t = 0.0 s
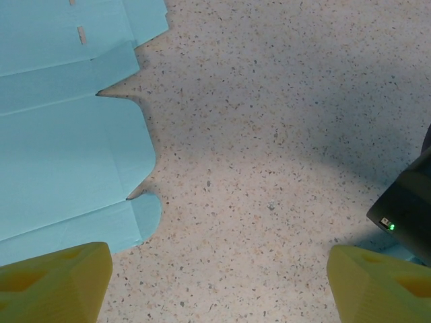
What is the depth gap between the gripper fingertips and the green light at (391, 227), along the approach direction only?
5.5 centimetres

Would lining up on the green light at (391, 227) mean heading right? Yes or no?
Yes

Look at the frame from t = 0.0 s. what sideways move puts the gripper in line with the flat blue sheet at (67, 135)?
Left 13.5 centimetres

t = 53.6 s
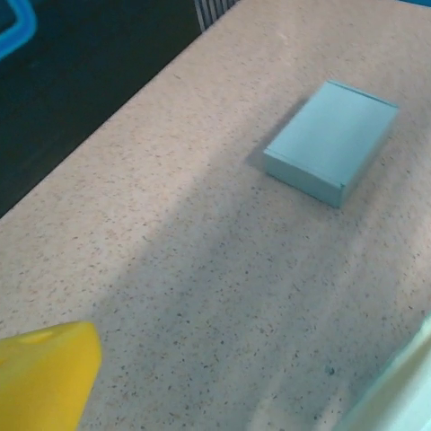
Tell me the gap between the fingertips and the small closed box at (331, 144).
34.0 centimetres

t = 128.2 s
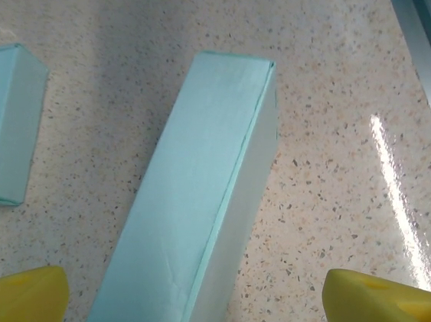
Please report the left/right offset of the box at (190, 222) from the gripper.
Left 0.2 centimetres

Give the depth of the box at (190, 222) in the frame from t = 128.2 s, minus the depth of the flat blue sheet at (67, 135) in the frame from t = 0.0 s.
-10.3 centimetres

